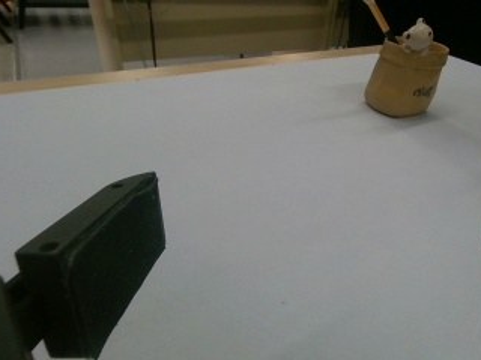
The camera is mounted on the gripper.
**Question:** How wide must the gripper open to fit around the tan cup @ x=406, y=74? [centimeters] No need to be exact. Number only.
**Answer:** 7

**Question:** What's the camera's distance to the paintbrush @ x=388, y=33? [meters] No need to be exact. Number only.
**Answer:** 0.36

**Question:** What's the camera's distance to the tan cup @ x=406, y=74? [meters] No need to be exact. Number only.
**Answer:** 0.36

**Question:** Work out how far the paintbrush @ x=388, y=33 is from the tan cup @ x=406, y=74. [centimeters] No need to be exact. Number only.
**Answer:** 5

